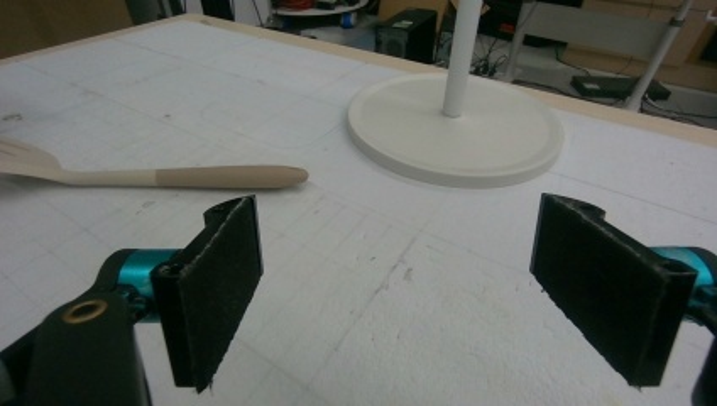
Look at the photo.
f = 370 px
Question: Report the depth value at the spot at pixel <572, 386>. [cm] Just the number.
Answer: 17.6

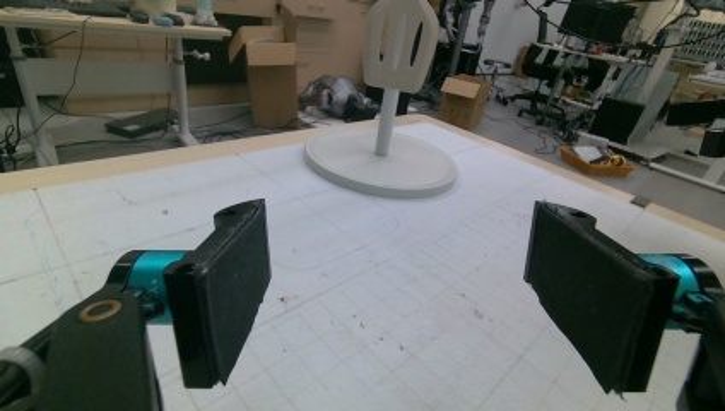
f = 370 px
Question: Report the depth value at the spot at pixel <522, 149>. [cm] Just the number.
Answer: 275.4

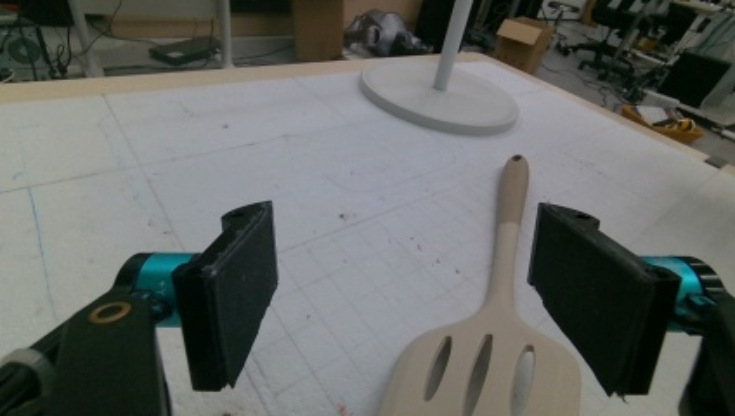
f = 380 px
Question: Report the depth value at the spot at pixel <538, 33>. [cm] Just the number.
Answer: 264.1

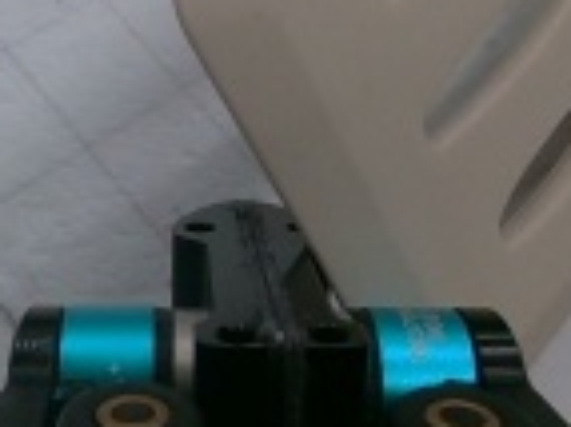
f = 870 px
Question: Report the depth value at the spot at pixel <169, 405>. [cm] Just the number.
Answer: 7.3

